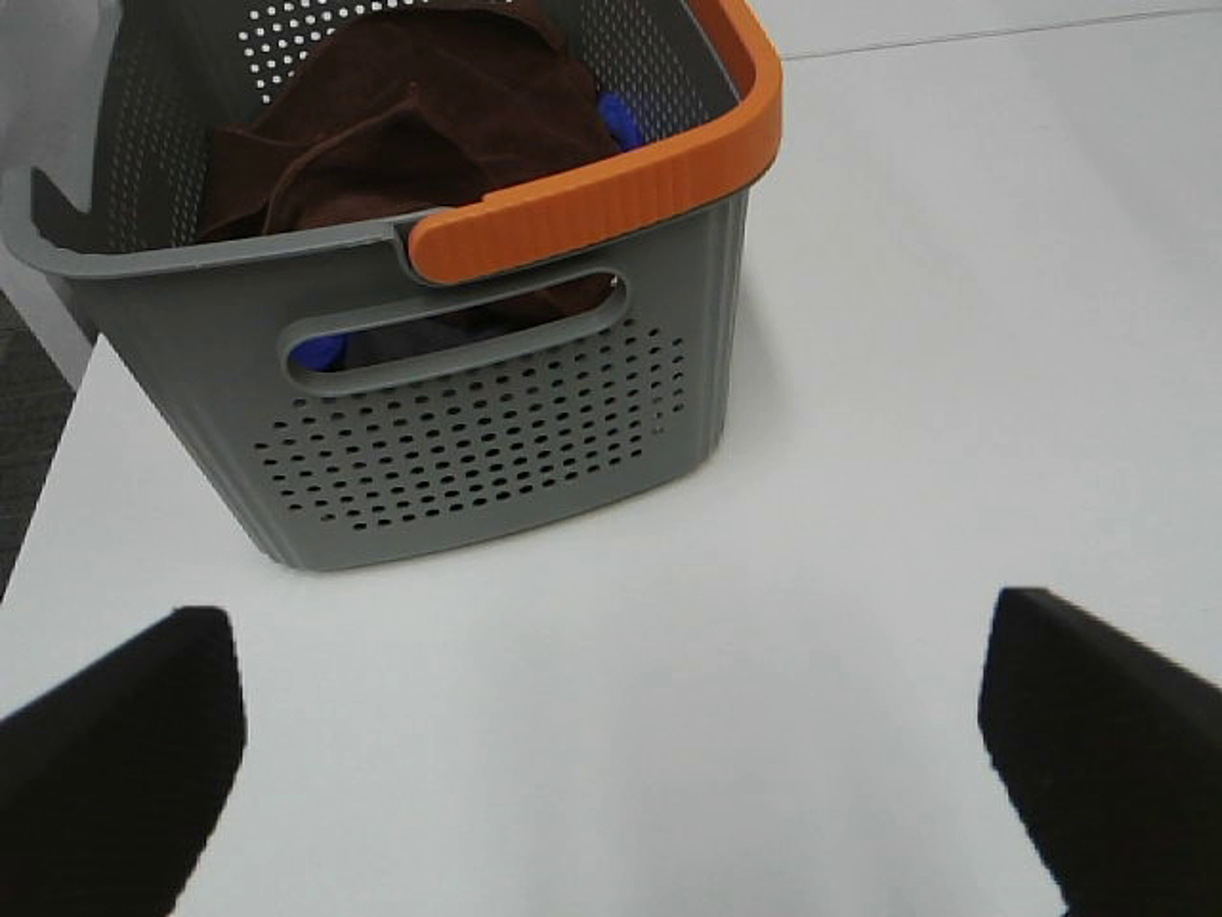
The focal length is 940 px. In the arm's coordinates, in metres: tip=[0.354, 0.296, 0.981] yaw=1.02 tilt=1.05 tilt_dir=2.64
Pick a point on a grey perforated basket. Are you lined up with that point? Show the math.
Grey perforated basket: pixel (478, 428)
Where the gripper would land, going straight down: below the image
Error right in the image ≈ -0.061 m
Error up in the image ≈ 0.178 m
Image right, in the arm's axes = (cos(yaw), sin(yaw)) = (cos(1.02), sin(1.02)) = (0.523, 0.852)
Image up, in the arm's axes = (-sin(yaw), cos(yaw)) = (-0.852, 0.523)
Move = error right * image right + error up * image up = -0.061 * (0.523, 0.852) + 0.178 * (-0.852, 0.523) = (-0.184, 0.041) m
New position = tip + move = (0.354, 0.296) + (-0.184, 0.041) = (0.170, 0.337) m
Distance to move = sqrt((-0.184)^2 + 0.041^2) = 0.189 m
Lined up (within 0.02 m)? 0.189 >= 0.02, so no
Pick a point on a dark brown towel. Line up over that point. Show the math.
Dark brown towel: pixel (413, 127)
Where the gripper would land, going straight down: below the image
Error right in the image ≈ -0.104 m
Error up in the image ≈ 0.349 m
Image right, in the arm's axes = (cos(yaw), sin(yaw)) = (cos(1.02), sin(1.02)) = (0.523, 0.852)
Image up, in the arm's axes = (-sin(yaw), cos(yaw)) = (-0.852, 0.523)
Move = error right * image right + error up * image up = -0.104 * (0.523, 0.852) + 0.349 * (-0.852, 0.523) = (-0.352, 0.094) m
New position = tip + move = (0.354, 0.296) + (-0.352, 0.094) = (0.002, 0.390) m
Distance to move = sqrt((-0.352)^2 + 0.094^2) = 0.364 m
Lined up before moving (within 0.02 m)? 0.364 >= 0.02, so no
